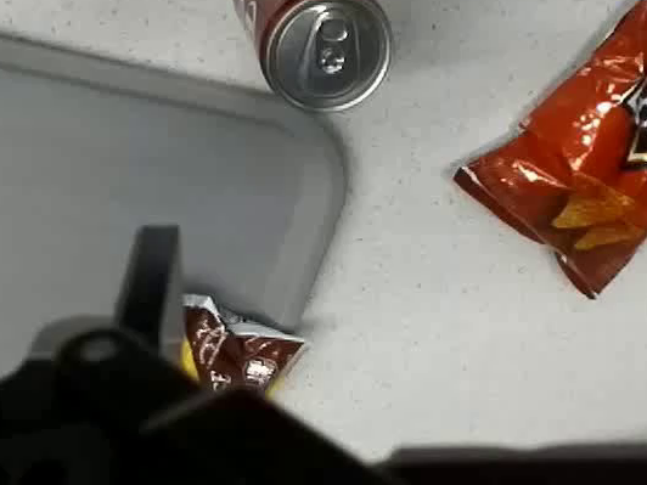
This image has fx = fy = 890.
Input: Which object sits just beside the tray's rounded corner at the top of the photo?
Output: A drink can.
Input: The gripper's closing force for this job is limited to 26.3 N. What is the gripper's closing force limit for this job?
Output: The closing force limit is 26.3 N.
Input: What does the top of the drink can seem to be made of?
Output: Metal.
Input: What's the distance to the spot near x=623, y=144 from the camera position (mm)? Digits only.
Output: 501
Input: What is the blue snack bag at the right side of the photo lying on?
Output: The bag is red, on a pale speckled surface.
